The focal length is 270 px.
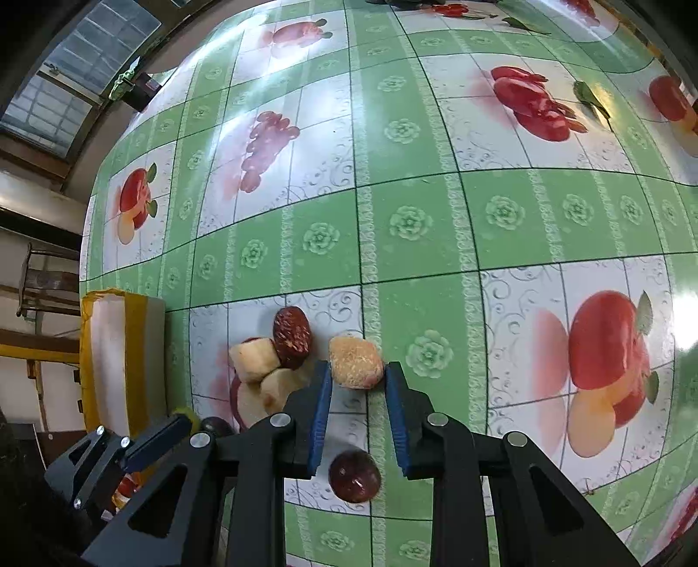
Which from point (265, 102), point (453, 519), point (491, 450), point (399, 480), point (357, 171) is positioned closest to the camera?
point (453, 519)

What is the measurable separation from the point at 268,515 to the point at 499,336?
118 mm

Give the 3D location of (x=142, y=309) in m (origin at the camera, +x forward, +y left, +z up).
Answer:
(0.164, 0.170, -0.008)

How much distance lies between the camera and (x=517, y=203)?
0.393ft

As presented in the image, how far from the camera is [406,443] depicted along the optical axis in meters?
0.072

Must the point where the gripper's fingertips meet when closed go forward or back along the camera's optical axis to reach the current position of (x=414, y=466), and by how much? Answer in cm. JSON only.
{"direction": "back", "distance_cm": 6.5}

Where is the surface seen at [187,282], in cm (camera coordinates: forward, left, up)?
(18.9, 13.8, 1.4)

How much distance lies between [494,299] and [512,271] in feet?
0.058

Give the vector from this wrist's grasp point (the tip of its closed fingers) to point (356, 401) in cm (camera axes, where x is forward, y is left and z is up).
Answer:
(0.4, 0.1, -1.7)

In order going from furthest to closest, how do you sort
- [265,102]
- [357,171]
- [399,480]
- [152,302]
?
[265,102] > [152,302] > [357,171] > [399,480]

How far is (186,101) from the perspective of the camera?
0.208m

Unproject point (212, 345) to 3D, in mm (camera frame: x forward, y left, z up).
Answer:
(170, 102, -32)

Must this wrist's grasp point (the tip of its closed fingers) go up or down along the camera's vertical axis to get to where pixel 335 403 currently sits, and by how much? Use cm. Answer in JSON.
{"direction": "down", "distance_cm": 1.9}

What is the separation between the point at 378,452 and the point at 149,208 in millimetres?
312

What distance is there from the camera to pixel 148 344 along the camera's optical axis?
0.550ft

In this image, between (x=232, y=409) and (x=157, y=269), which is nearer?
(x=232, y=409)

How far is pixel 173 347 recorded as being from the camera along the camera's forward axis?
18.6 cm

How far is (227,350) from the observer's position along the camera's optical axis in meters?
0.165

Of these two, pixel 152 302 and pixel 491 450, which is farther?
pixel 152 302

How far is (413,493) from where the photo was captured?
11.5 cm

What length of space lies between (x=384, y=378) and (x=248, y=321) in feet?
0.303

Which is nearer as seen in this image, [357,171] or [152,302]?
[357,171]

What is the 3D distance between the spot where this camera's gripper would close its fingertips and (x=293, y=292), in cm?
6.0

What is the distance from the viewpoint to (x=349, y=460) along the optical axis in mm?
112

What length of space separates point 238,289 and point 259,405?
0.257 feet

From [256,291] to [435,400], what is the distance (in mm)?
123

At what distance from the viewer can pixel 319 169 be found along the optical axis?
16.1cm
